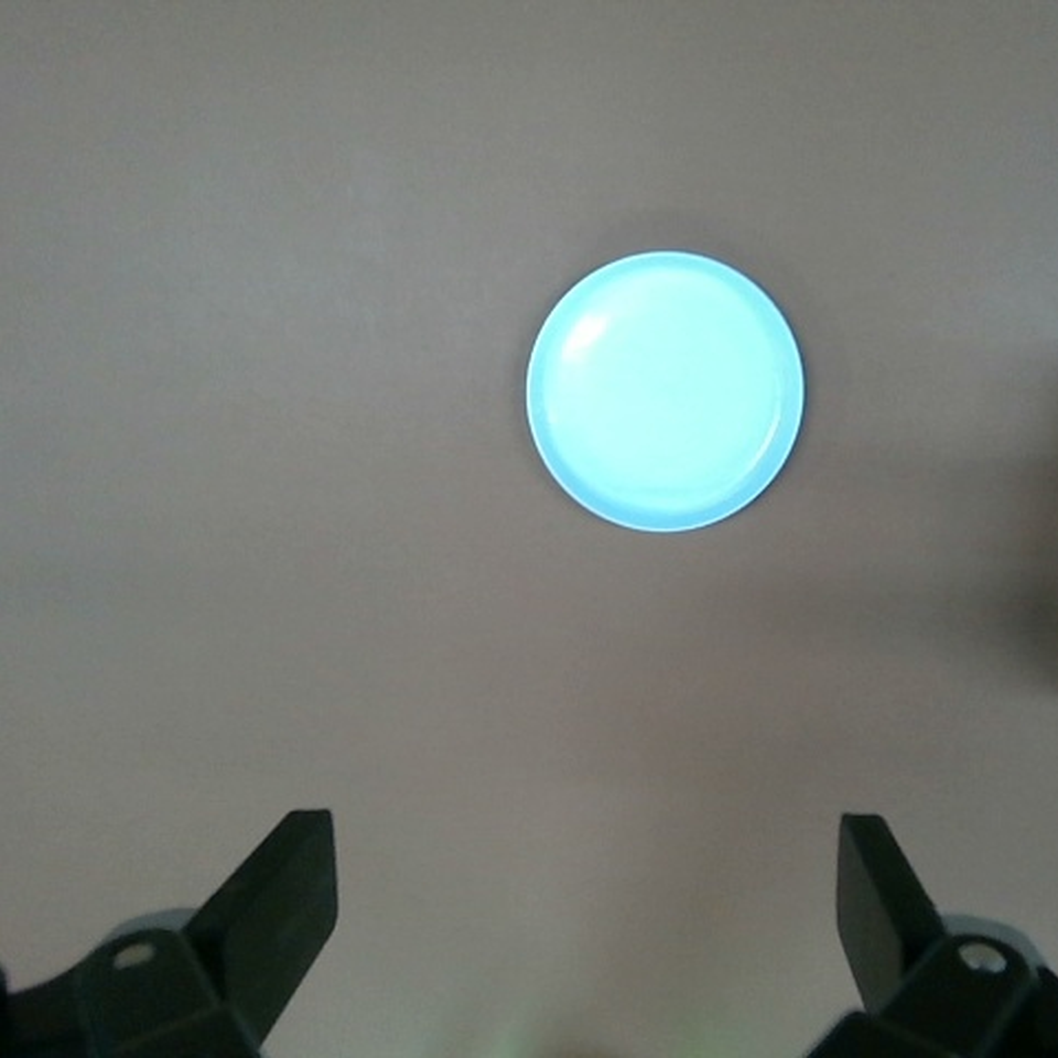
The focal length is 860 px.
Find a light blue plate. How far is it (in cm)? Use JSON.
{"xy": [664, 397], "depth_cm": 58.6}
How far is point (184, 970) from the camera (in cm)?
10.2
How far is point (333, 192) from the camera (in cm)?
57.5
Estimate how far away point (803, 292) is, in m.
0.576
